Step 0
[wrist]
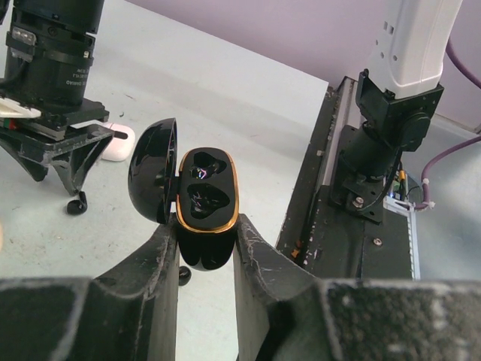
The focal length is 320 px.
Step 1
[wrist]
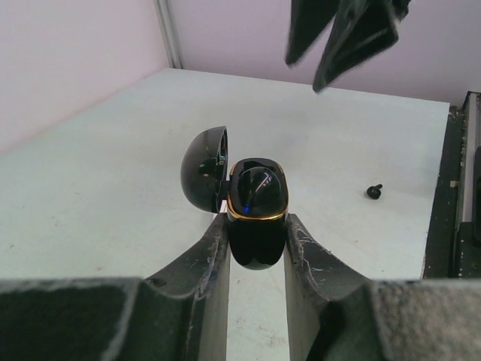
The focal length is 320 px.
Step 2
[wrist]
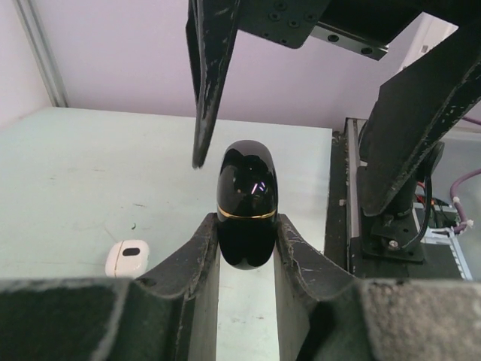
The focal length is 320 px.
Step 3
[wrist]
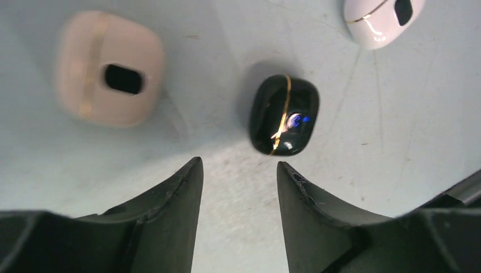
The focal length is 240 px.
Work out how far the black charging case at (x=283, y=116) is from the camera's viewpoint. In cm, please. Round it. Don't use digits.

Fifteen centimetres.

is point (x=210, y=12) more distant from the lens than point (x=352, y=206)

Yes.

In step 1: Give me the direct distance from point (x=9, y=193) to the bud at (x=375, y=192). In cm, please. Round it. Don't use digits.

Fifty-three centimetres.

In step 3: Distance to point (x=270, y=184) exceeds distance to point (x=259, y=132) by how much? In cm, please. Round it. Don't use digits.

Four centimetres.

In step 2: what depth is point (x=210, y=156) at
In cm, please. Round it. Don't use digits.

Fifty-nine centimetres.

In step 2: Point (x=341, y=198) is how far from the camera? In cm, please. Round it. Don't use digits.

Fifty centimetres.

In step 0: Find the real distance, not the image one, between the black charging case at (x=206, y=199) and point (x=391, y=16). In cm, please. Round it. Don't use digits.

Thirty-one centimetres.

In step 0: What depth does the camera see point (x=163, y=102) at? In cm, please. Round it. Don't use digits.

Forty-eight centimetres.

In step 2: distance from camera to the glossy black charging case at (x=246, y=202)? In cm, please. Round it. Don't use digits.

Eleven centimetres.

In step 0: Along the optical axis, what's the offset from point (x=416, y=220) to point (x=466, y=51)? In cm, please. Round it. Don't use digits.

Seventeen centimetres.

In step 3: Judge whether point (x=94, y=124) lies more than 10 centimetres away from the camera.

Yes.

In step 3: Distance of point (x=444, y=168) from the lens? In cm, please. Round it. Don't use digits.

Twenty-six centimetres.

